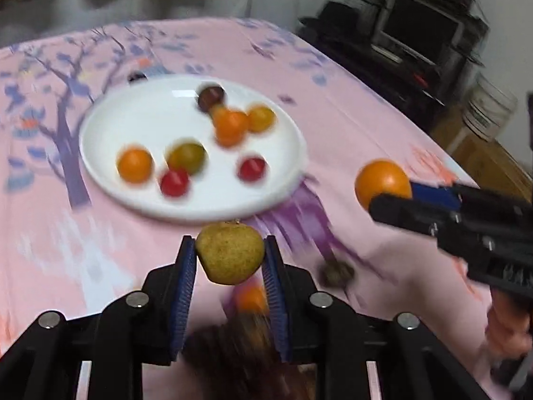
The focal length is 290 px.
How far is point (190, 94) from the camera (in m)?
0.405
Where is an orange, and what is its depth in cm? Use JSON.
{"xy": [383, 175], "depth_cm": 15.1}
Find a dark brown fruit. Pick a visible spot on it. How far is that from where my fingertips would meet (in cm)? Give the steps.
Where the fingertips would meet: at (227, 249), depth: about 13.1 cm
Dark brown fruit: at (212, 95), depth: about 37.5 cm
Ahead = object depth - fingertip depth = 37.5 - 13.1 = 24.4 cm
Right of the fingertips: about -2.1 cm
Down from the fingertips: about -13.7 cm
Total distance = sqrt(ahead^2 + right^2 + down^2) = sqrt(24.4^2 + (-2.1)^2 + (-13.7)^2) = 28.1 cm
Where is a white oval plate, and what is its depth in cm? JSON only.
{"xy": [156, 113], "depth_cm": 37.2}
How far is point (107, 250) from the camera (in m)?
0.233
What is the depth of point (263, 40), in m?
0.653
